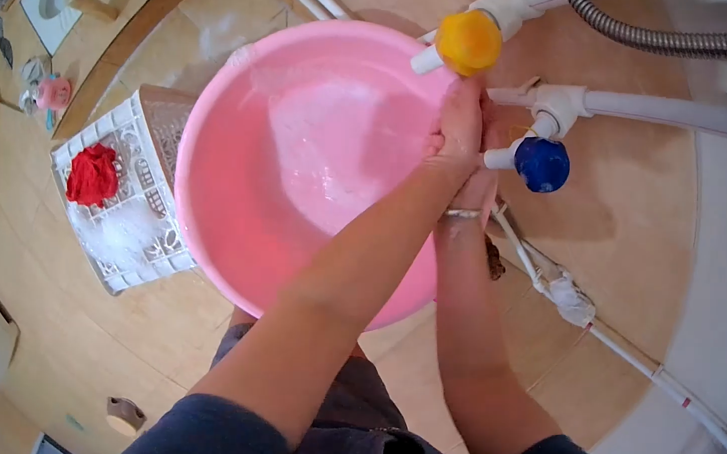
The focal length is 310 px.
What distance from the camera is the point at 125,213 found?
1.341 feet

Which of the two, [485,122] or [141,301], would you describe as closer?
[485,122]

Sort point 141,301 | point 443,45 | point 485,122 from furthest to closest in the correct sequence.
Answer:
1. point 141,301
2. point 485,122
3. point 443,45

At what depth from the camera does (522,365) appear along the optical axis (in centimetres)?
108.5

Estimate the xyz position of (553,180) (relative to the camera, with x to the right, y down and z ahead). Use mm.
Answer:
(138, -31, 192)

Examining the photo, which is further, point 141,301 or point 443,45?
point 141,301

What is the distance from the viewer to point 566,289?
64.6 centimetres

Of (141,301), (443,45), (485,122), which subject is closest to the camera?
(443,45)

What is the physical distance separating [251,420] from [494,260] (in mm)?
806

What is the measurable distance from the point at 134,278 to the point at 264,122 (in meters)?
0.390

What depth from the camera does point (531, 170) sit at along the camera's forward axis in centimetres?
20.0

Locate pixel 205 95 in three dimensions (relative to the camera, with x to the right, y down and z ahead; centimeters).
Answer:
(-16.9, -13.8, 27.6)

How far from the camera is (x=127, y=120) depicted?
37.2 centimetres

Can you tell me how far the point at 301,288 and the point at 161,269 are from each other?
413mm

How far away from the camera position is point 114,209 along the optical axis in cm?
40.9

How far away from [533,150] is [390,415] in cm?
45.0

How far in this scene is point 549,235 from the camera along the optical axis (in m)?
0.625

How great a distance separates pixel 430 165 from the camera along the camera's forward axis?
281mm

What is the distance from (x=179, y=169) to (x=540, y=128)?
36.5 centimetres

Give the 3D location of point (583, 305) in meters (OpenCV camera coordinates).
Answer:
(0.564, 0.214, 0.624)

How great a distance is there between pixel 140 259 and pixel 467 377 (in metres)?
0.534

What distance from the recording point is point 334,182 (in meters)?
0.496
